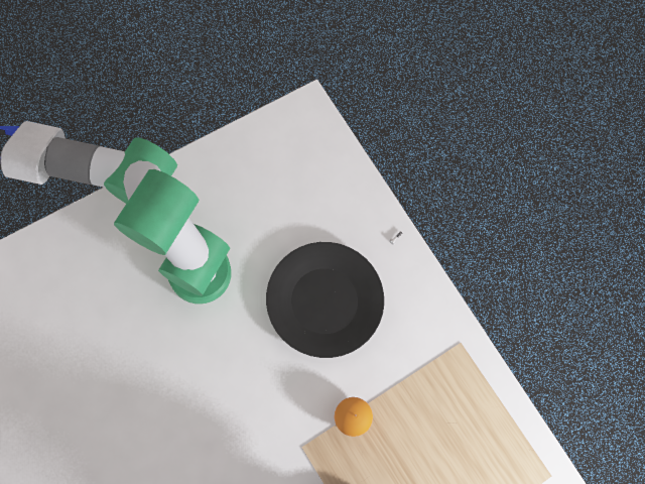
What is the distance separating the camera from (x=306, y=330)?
1177 millimetres

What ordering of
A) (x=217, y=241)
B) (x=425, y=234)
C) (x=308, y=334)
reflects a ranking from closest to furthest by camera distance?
(x=217, y=241)
(x=308, y=334)
(x=425, y=234)

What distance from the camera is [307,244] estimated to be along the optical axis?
47.32 inches

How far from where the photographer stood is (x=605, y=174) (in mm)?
2034

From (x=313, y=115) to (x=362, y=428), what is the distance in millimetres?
564

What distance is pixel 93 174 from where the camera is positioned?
1076mm

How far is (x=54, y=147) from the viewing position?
1.072 metres

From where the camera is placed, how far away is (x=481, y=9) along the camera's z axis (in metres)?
2.172

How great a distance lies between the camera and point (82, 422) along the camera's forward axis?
1116 mm

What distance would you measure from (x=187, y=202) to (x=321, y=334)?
36.4 cm

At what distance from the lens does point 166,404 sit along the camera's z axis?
1.132 meters

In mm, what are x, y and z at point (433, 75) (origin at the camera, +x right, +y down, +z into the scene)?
(329, -493, 2095)

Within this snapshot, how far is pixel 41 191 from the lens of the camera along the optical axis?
1.914 meters

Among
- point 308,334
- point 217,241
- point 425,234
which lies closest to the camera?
point 217,241

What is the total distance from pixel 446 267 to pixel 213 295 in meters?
0.924

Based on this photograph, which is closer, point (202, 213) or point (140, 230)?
point (140, 230)

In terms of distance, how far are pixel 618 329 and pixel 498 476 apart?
36.94 inches

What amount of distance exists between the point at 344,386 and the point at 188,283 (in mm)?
308

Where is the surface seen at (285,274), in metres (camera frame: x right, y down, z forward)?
(-0.062, 0.055, 1.193)

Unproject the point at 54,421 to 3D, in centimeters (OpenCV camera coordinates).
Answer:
(-42.1, 28.3, 111.4)

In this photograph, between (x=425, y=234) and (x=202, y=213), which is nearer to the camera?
(x=202, y=213)

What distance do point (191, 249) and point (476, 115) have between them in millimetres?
1281

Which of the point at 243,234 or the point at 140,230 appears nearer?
the point at 140,230
